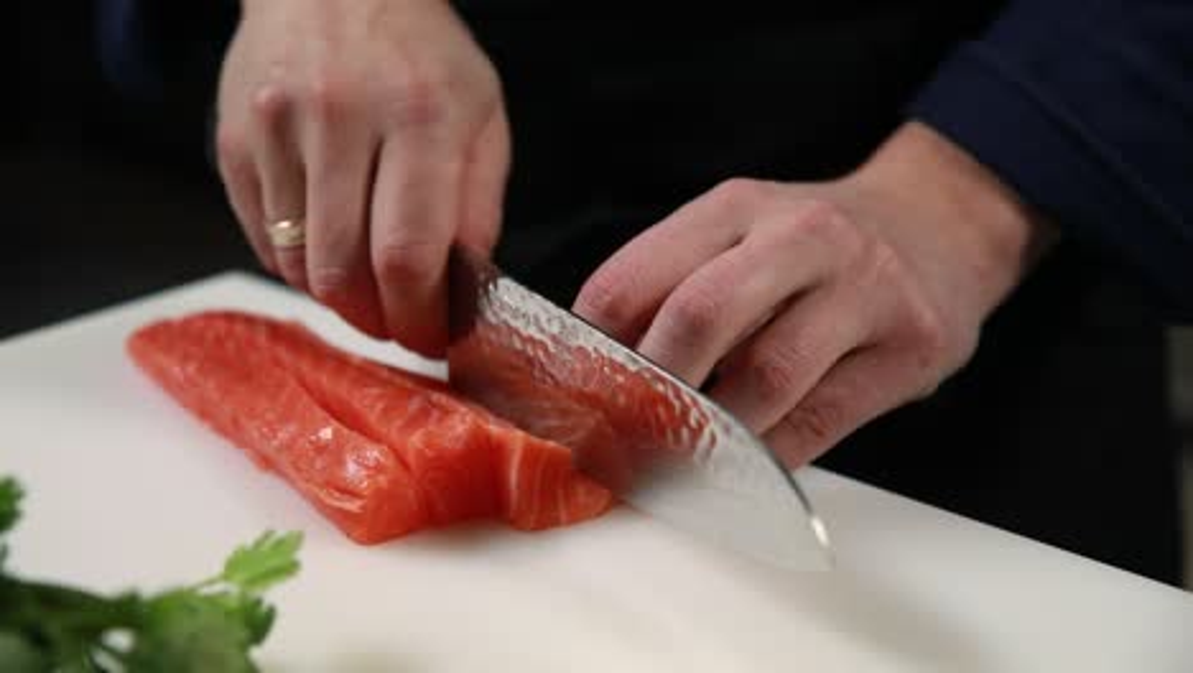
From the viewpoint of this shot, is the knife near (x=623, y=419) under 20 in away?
no
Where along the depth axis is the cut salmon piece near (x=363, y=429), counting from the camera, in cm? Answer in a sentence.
The camera sees the cut salmon piece near (x=363, y=429) at a depth of 73.1 cm.
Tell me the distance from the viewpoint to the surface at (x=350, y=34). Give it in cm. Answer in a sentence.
The range from the camera to the surface at (x=350, y=34) is 75.5 cm.
